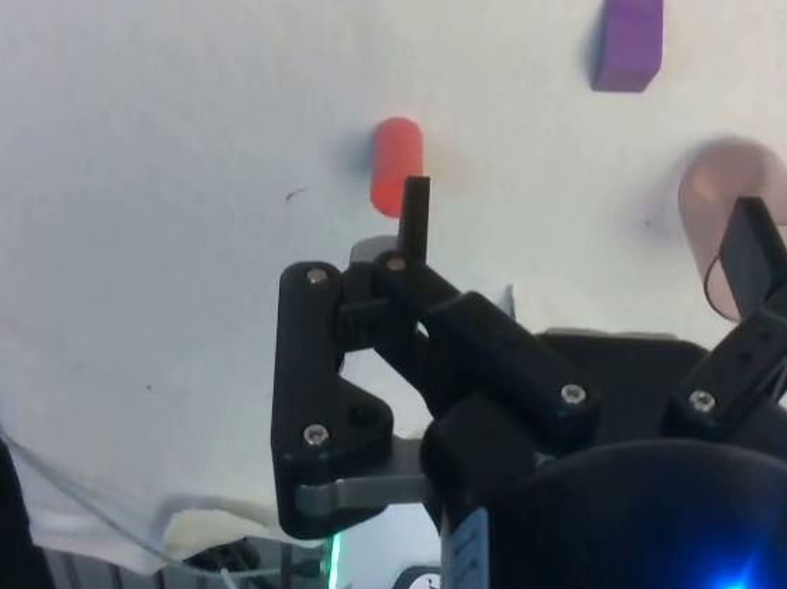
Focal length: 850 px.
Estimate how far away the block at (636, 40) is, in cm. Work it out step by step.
Physical size ~ 3.1 cm
Edge pixels: (602, 35), (662, 44)
Apparent size = sqrt((662 - 602)**2 + (44 - 35)**2) = 61 px
Distance from the camera = focal length * physical size / apparent size = 850 * 3.1 / 61 = 43.2 cm
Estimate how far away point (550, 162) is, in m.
0.517
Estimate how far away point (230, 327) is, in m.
0.608
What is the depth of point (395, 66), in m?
0.476
